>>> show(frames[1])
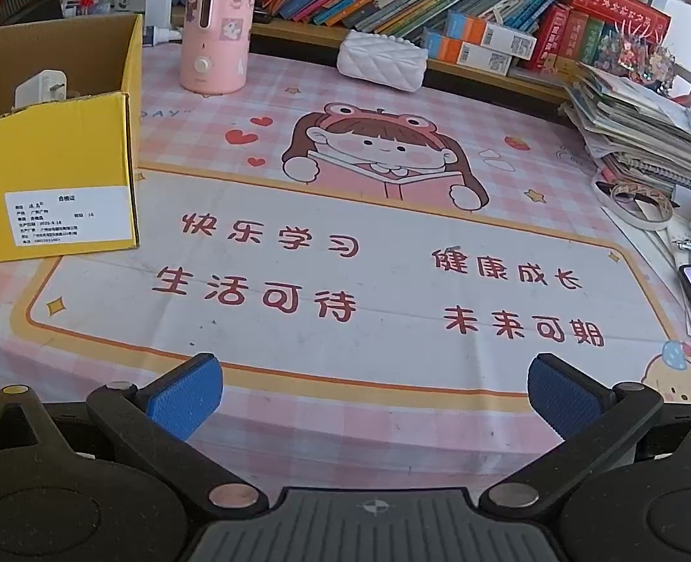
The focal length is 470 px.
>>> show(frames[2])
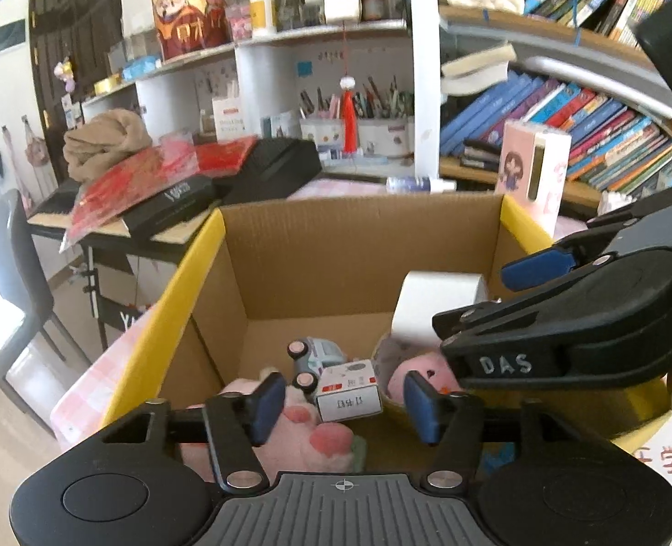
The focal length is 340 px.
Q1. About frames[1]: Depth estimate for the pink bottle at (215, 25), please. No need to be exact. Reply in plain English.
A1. I'd say 0.47 metres.

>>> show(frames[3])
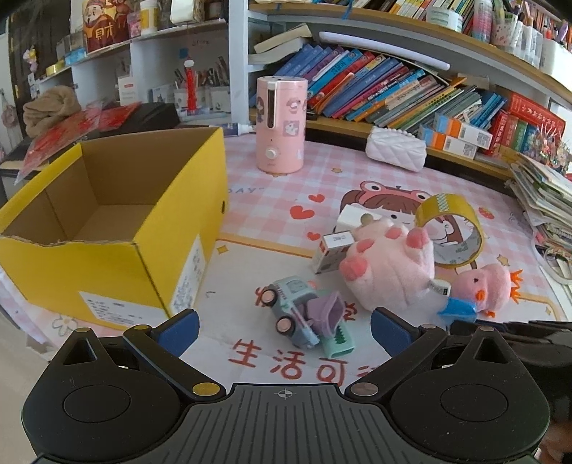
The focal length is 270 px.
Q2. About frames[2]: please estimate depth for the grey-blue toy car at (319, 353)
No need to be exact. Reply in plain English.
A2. Around 0.23 metres.

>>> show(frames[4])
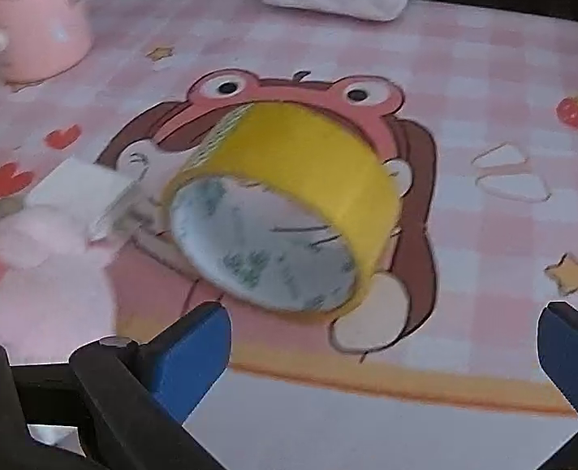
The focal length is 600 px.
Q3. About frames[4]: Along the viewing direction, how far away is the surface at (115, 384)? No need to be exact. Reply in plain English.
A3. 0.08 metres.

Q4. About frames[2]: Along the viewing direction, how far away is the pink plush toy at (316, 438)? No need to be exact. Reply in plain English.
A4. Depth: 0.14 metres.

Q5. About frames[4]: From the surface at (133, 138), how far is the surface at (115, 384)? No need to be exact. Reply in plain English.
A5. That's roughly 0.30 metres.

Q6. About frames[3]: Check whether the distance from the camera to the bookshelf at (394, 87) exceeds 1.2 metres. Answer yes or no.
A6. no

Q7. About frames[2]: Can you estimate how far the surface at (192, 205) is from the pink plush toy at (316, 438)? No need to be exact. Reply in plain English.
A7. roughly 0.46 metres

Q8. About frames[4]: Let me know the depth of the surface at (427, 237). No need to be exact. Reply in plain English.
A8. Approximately 0.29 metres.

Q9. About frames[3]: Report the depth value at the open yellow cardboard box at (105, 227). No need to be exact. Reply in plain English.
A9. Somewhere near 0.33 metres.

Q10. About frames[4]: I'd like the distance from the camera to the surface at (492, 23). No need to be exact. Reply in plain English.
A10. 0.44 metres, roughly.

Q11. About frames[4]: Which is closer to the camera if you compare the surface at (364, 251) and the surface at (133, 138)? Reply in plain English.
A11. The surface at (364, 251) is closest.

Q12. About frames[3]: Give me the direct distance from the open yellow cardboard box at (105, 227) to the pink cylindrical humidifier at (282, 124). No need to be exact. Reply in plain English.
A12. Close to 0.31 metres.

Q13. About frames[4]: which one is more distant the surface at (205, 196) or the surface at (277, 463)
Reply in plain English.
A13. The surface at (205, 196) is the more distant one.

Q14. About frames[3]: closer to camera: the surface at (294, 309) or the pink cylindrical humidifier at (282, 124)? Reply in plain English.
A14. It's the surface at (294, 309).

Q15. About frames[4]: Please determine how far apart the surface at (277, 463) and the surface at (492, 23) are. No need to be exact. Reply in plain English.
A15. Just about 0.37 metres.

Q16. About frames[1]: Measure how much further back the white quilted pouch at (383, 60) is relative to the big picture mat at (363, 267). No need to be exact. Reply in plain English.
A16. Close to 0.25 metres.

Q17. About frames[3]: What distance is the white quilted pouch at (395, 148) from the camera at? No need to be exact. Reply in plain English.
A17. It's roughly 0.48 metres from the lens.

